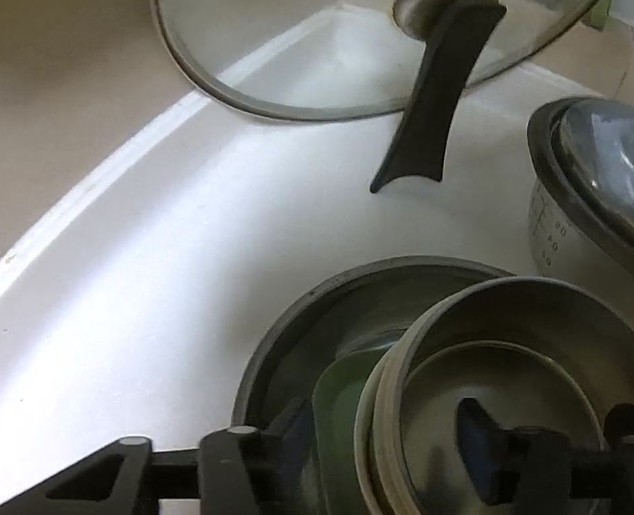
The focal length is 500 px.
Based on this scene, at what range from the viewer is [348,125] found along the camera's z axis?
416 millimetres

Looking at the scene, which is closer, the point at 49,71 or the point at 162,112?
the point at 49,71

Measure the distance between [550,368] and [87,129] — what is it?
10.38 inches

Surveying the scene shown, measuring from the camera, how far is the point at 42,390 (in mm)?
244

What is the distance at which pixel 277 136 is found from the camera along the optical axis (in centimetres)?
39.8

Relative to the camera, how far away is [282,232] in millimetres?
331

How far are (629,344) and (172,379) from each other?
8.70 inches

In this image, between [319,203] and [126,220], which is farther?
[319,203]

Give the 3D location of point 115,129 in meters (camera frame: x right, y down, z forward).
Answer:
(-0.123, -0.077, 0.278)

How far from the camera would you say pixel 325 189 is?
0.360 m

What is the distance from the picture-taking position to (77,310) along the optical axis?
0.275 m

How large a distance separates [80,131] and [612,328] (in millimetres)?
277

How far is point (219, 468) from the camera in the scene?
0.084 metres

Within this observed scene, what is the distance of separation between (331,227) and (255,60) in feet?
0.501

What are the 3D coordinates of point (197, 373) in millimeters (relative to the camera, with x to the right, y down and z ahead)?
(-66, 62, 260)

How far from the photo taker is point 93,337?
268mm

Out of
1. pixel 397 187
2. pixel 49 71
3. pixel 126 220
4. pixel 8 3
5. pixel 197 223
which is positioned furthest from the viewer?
pixel 397 187

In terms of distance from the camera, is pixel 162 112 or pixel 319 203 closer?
pixel 162 112

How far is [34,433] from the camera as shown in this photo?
22.8 centimetres

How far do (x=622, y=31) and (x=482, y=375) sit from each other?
1.308ft

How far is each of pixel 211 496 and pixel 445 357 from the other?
0.128m

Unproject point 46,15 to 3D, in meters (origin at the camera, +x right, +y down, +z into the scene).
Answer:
(-0.132, -0.115, 0.191)

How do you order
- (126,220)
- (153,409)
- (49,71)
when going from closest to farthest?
(49,71) < (153,409) < (126,220)
